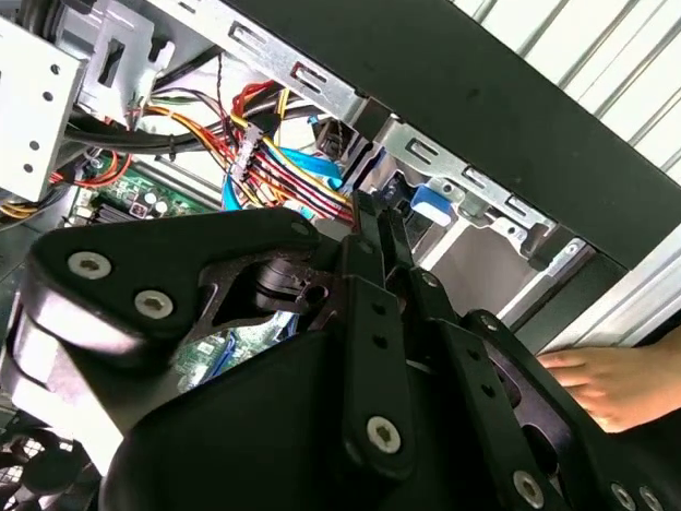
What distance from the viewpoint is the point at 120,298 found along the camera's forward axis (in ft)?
0.223

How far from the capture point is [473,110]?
5.64 inches

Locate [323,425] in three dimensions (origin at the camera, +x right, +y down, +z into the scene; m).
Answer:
(-0.003, 0.028, 0.071)

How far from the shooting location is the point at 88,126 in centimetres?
21.9

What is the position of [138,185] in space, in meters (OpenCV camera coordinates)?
(-0.150, -0.052, 0.318)

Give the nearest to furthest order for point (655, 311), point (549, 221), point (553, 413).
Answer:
point (553, 413)
point (549, 221)
point (655, 311)

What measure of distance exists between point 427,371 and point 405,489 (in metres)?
0.032

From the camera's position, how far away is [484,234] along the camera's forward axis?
274 millimetres

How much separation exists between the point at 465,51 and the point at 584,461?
116 millimetres

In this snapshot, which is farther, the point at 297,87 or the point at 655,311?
the point at 655,311

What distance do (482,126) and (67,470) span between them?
0.393 metres

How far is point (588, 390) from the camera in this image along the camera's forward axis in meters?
0.402

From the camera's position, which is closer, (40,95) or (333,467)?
(333,467)

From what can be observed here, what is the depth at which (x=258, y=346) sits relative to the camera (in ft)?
1.324

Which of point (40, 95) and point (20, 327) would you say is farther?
point (40, 95)

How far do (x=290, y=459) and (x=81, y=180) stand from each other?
28.6 centimetres

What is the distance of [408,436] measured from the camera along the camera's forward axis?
0.218 feet

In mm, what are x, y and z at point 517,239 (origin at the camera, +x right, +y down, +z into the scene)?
(77, -7, 187)

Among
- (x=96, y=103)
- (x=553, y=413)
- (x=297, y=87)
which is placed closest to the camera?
(x=553, y=413)

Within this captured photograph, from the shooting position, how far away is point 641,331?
429 millimetres

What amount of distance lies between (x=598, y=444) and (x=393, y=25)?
12.2 cm

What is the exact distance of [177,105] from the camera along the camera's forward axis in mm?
286

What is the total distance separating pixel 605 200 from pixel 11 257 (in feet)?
1.229
